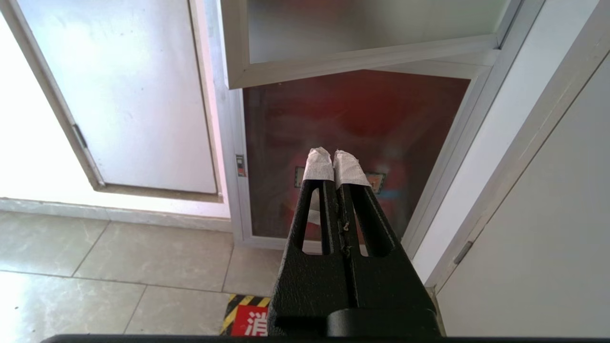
What's the distance to point 510,297 from the camera position?
=> 0.691 meters
Which one is farther, camera-wise: point 226,159 or point 105,139?
=> Point 105,139
Is point 562,75 nearer to the point the photo was taken from than point 444,264?
=> Yep
How far into the scene is point 45,95, counting from the camera?
=> 1.050 meters
distance from camera to point 147,72?
=> 1.009 meters
In the actual world, point 562,75 is how far from point 510,297?
=> 0.480 meters
